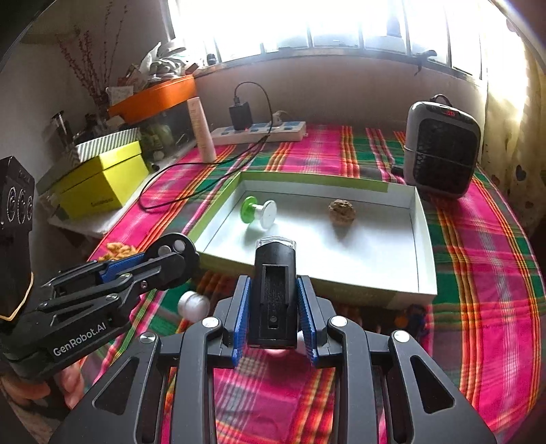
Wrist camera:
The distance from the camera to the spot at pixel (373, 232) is 21.5 cm.
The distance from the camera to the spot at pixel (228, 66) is 47.6 cm.
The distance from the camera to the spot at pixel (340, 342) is 6.9 cm.
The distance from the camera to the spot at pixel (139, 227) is 30.2 cm.
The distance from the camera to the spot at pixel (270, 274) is 11.1 cm.
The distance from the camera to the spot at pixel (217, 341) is 7.1 cm.
